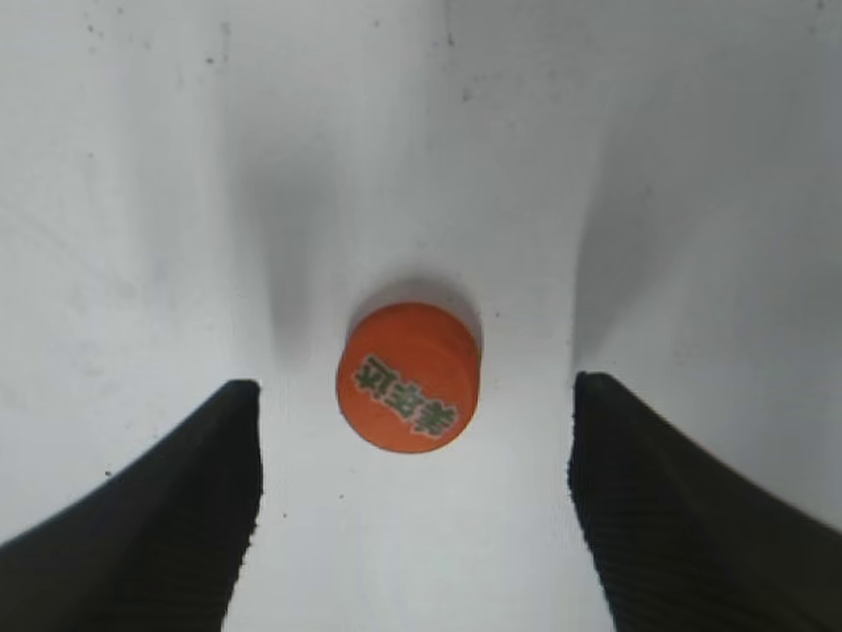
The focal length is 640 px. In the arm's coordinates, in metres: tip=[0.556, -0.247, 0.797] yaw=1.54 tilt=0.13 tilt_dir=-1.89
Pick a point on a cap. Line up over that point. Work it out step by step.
Cap: pixel (409, 377)
Where the gripper would land: (420, 411)
Gap right in the picture ≈ -0.002 m
Gap up in the picture ≈ 0.007 m
Picture right, in the arm's axes = (cos(yaw), sin(yaw)) = (cos(1.54), sin(1.54)) = (0.031, 1.000)
Picture up, in the arm's axes = (-sin(yaw), cos(yaw)) = (-1.000, 0.031)
Move = gap right · picture right + gap up · picture up = -0.002 · (0.031, 1.000) + 0.007 · (-1.000, 0.031) = (-0.007, -0.002) m
Target = tip + move = (0.556, -0.247) + (-0.007, -0.002) = (0.549, -0.249) m
Distance to move = √((-0.007)² + (-0.002)²) = 0.007 m
Lined up before moving (within 0.02 m)? 0.007 < 0.02, so yes
